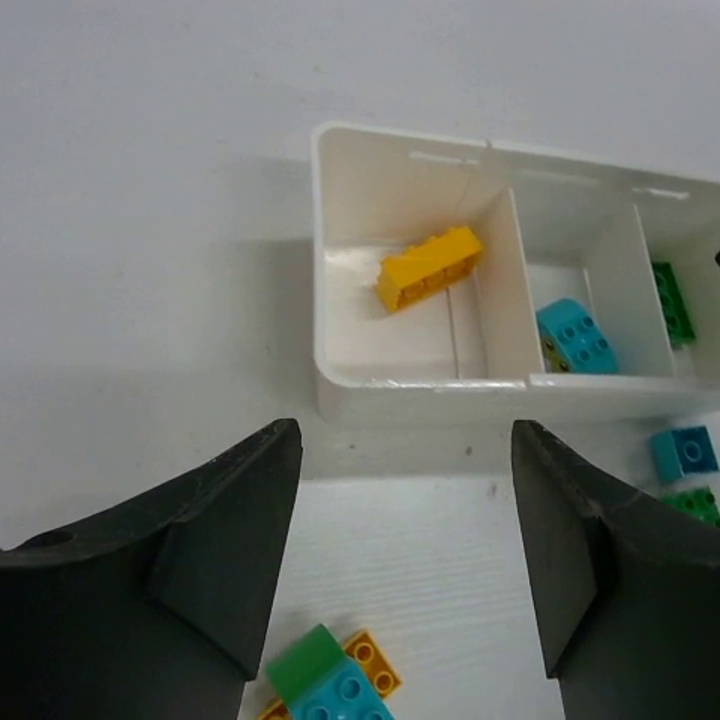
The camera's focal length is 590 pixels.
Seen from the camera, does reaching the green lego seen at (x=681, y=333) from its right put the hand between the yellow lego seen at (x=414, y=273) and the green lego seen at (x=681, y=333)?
no
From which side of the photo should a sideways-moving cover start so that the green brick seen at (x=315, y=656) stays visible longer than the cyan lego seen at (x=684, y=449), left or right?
right
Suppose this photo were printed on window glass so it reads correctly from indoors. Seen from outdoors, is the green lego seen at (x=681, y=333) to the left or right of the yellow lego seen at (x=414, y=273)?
left
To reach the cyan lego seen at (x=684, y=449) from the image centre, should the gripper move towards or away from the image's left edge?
away from
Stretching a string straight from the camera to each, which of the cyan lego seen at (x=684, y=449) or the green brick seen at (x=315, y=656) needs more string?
the cyan lego
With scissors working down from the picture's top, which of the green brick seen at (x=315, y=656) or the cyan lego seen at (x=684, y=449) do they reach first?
the cyan lego
